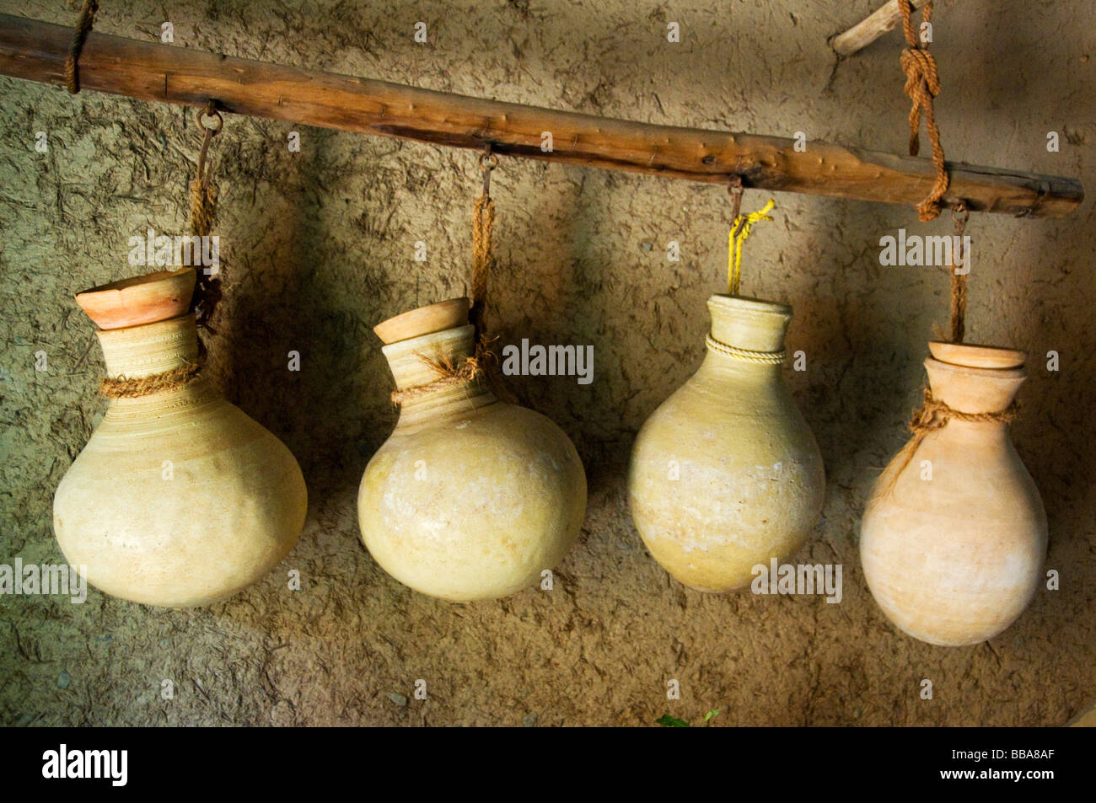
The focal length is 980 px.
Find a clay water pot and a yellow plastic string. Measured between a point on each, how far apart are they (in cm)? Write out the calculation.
Clay water pot: pixel (172, 468), depth ≈ 88.9 cm
Yellow plastic string: pixel (738, 242), depth ≈ 105.1 cm
Gap in the image plane ≈ 59.0 cm
Depth gap = 105.1 - 88.9 = 16.2 cm
Distance = √(gap in the image plane² + depth gap²) = √(59.0² + 16.2²) = 61.2 cm
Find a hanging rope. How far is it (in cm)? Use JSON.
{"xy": [475, 313], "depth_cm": 101.1}
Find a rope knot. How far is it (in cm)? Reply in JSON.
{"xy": [934, 423], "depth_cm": 104.2}
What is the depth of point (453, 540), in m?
0.91
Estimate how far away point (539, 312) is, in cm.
114.4
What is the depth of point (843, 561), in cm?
125.3
